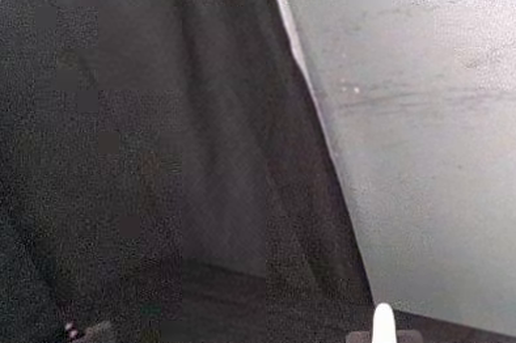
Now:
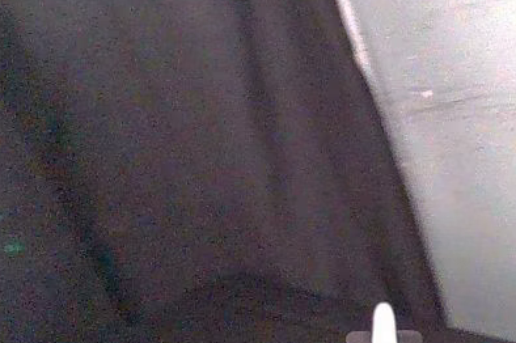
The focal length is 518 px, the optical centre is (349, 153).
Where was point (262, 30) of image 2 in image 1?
[201, 22]
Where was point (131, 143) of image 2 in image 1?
[66, 127]
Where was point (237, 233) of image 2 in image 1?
[172, 218]
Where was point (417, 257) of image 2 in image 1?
[344, 241]
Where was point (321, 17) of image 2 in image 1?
[259, 12]
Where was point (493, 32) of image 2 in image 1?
[417, 35]
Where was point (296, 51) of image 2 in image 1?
[234, 44]
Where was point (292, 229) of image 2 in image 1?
[226, 214]
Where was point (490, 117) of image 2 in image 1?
[413, 113]
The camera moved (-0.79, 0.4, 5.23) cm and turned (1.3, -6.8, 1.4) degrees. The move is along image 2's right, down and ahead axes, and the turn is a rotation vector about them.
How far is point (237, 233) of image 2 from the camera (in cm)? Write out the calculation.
Match in image 1: (172, 218)
Lens distortion: small
With the camera's turn undone = (172, 218) rotated by (-1.3, 6.8, -1.4) degrees = (240, 231)
Shift in x = 240 - 237 = 3 px, too small to triangulate
Depth by eye ≈ 84.4 cm
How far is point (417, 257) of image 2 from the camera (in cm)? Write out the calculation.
Match in image 1: (344, 241)
Lens distortion: small
With the camera's turn undone = (344, 241) rotated by (-1.3, 6.8, -1.4) degrees = (408, 253)
Shift in x = 408 - 417 = -9 px, too small to triangulate
Depth by eye ≈ 90.3 cm
